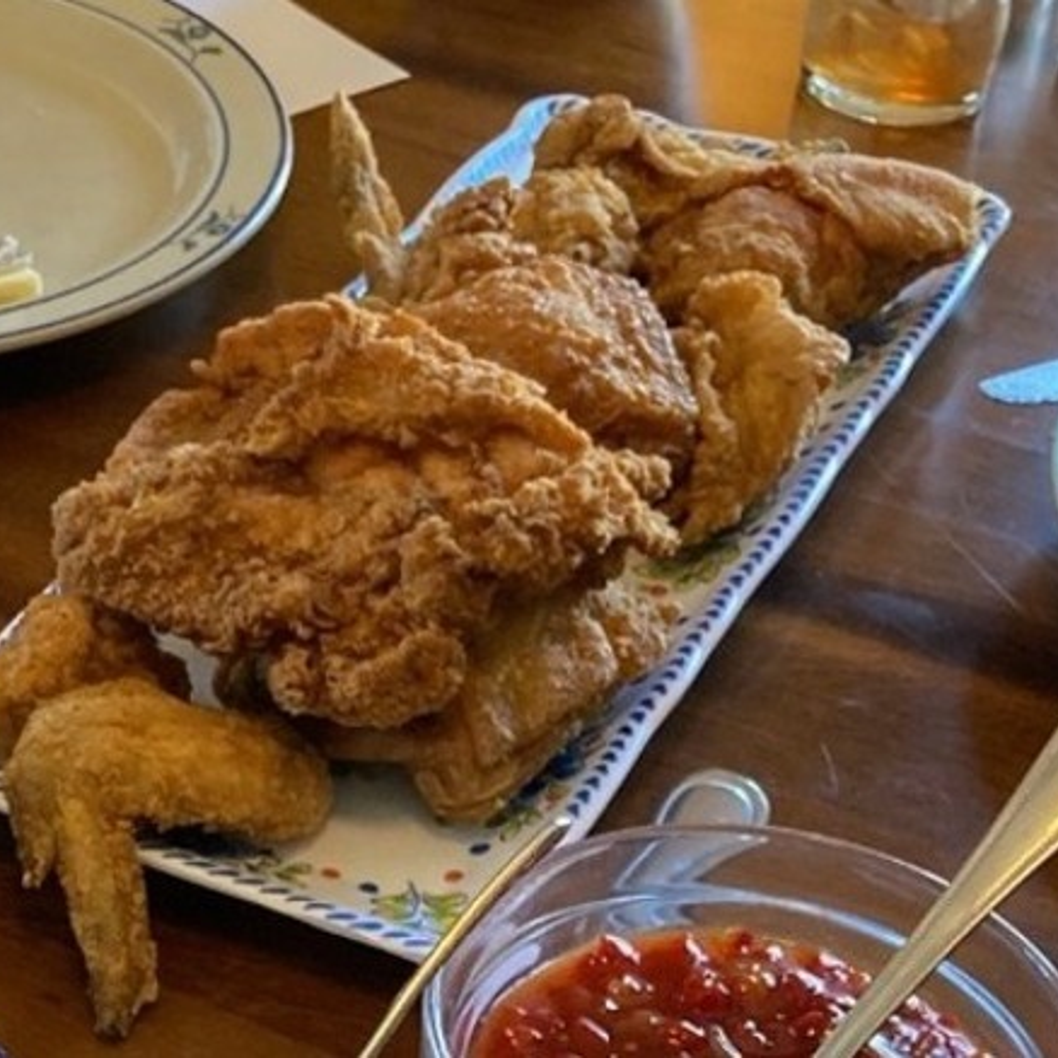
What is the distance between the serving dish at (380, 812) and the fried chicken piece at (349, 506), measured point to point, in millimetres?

78 millimeters

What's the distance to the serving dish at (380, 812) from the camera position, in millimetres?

925 millimeters

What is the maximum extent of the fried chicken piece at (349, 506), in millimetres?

154 millimeters

